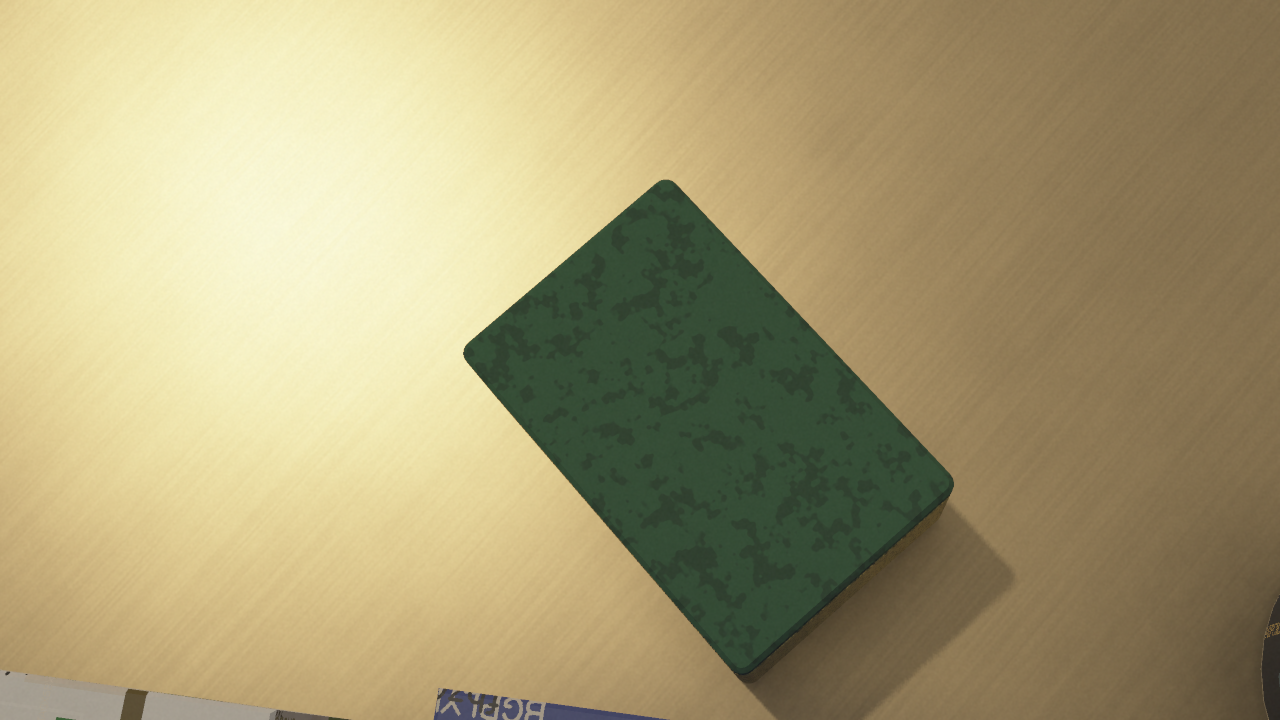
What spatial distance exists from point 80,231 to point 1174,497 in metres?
0.260

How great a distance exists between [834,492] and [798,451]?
0.011 meters

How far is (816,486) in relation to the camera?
1.055 ft

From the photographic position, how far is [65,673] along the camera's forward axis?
366 millimetres

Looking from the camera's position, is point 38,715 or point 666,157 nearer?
point 38,715

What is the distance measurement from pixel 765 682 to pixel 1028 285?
10.6cm

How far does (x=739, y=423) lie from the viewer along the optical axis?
32.6 centimetres

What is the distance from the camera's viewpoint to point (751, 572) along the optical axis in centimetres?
31.9

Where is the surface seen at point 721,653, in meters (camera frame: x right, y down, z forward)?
(0.016, 0.057, 0.316)

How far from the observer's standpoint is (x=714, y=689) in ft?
1.148

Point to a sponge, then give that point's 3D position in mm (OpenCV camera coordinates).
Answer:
(710, 429), at (14, 14, 327)

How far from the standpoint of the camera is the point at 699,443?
1.070 ft

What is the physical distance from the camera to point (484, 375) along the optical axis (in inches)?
13.17

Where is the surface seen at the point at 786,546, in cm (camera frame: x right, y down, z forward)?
(2.9, 3.7, 31.9)

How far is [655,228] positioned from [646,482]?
5.4 centimetres

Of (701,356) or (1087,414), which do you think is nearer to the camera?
(701,356)

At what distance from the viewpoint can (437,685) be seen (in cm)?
35.6
